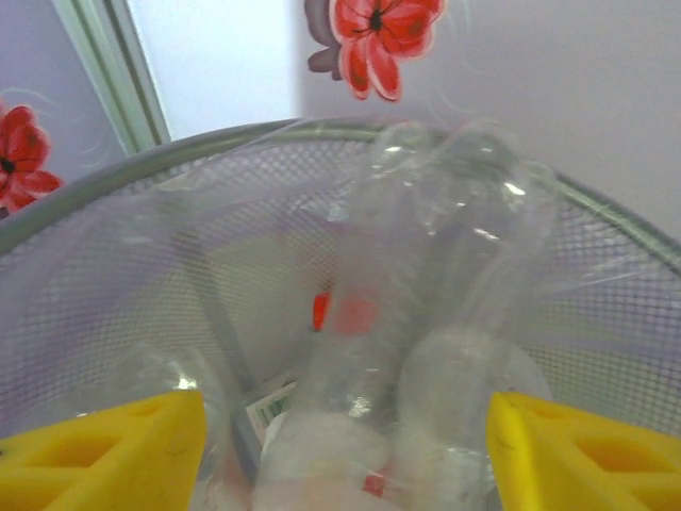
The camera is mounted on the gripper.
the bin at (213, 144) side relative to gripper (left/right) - Left
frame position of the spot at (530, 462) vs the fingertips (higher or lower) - Lower
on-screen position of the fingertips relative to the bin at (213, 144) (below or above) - Below
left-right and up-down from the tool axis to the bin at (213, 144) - Left 4.6 cm and up 3.6 cm
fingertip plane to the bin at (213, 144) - 7.2 cm
